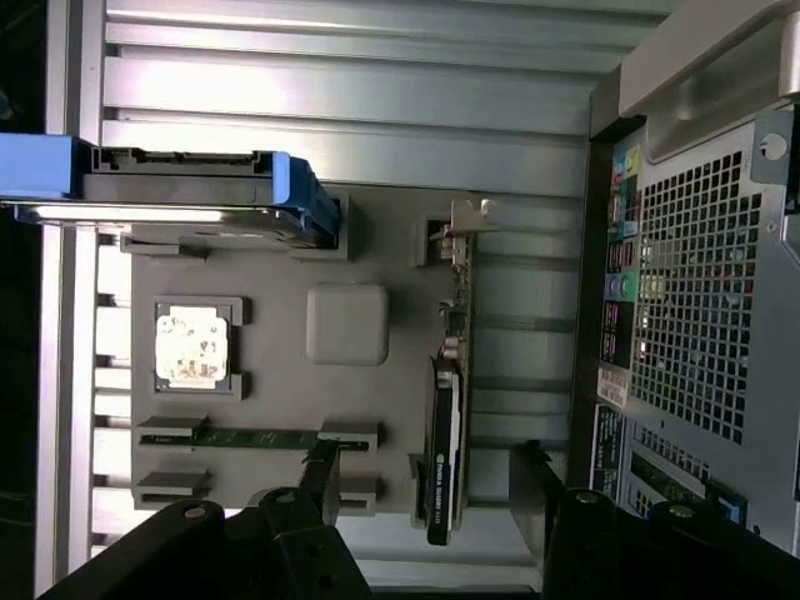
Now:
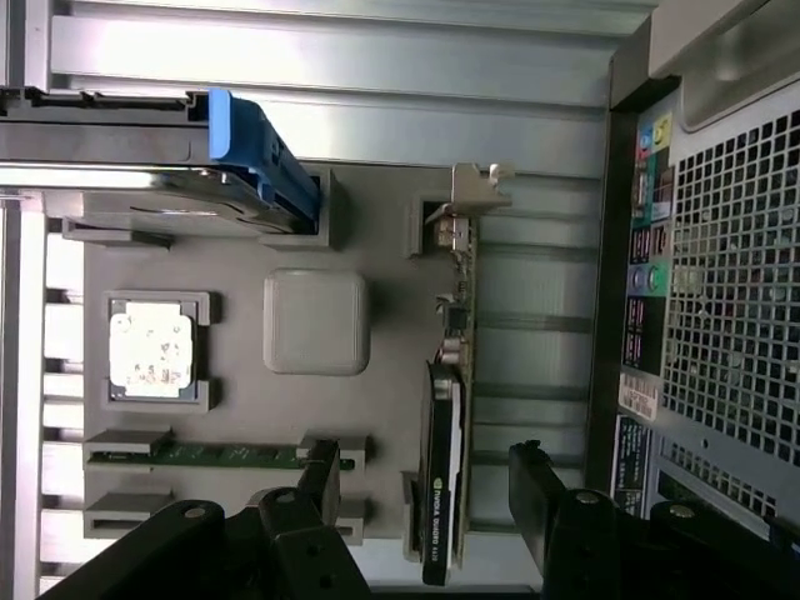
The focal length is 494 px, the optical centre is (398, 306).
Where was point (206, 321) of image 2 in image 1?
[239, 323]
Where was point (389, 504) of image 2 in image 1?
[397, 482]
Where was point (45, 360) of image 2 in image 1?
[96, 357]
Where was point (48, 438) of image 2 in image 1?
[98, 425]
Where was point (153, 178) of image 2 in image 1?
[223, 214]
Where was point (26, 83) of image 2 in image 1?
[81, 116]
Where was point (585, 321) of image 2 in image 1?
[568, 323]
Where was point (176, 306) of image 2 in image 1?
[213, 310]
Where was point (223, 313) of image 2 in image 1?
[253, 315]
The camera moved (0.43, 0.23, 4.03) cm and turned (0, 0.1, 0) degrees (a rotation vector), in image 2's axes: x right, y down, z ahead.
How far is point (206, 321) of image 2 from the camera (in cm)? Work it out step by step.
Same point in image 1: (239, 323)
Lens distortion: small
Corrected for the turn = (239, 323) rotated by (0, -0.1, 0) degrees = (238, 323)
Shift in x = 238 − 206 = 32 px
Pixels from centre = 238 − 398 = -160 px
Depth = (focal length × move right − pixels from centre × move ahead) / shift = (494 × 0.43 − (-160) × 4.03) / 32 = (212.42 − (-644.8)) / 32 = 857.22 / 32 = 26.8 cm
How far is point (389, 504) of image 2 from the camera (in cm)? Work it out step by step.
Same point in image 1: (397, 482)
Lens distortion: small
Corrected for the turn = (397, 482) rotated by (0, -0.1, 0) degrees = (396, 482)
Shift in y = 482 − 504 = -22 px
Pixels from centre = 482 − 306 = 176 px
Depth = (focal length × move down − pixels from centre × move ahead) / shift = (494 × 0.23 − 176 × 4.03) / (-22) = (113.62 − 709.28) / (-22) = -595.66 / (-22) = 27.1 cm
